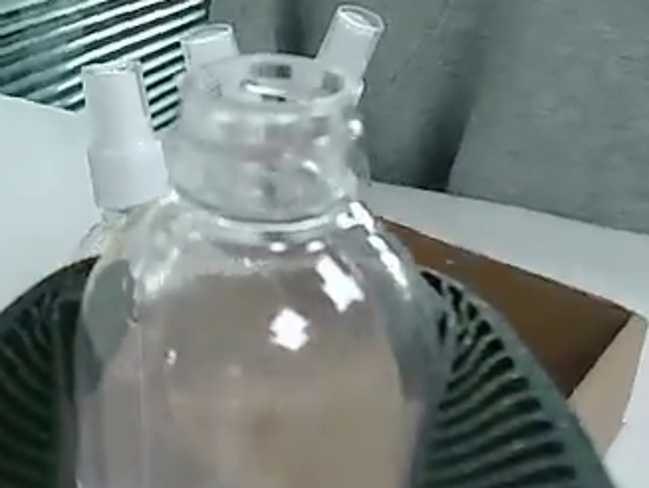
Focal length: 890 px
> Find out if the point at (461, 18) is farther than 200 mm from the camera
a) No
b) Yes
b) Yes
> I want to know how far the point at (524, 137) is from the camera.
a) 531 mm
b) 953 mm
a) 531 mm
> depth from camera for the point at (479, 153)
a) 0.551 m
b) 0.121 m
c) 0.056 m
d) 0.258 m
a) 0.551 m
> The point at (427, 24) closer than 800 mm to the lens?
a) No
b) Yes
b) Yes
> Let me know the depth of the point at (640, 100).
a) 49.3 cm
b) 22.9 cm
a) 49.3 cm
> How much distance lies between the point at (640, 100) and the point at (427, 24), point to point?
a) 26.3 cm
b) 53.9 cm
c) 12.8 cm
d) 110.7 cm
c) 12.8 cm
